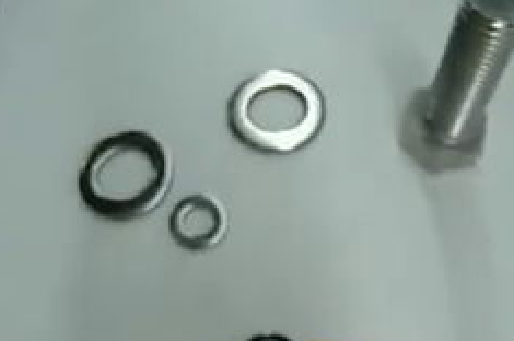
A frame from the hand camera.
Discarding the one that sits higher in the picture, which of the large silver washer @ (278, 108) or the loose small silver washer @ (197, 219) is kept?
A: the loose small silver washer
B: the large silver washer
A
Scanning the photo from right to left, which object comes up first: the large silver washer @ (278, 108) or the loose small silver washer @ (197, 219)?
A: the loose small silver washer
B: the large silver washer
B
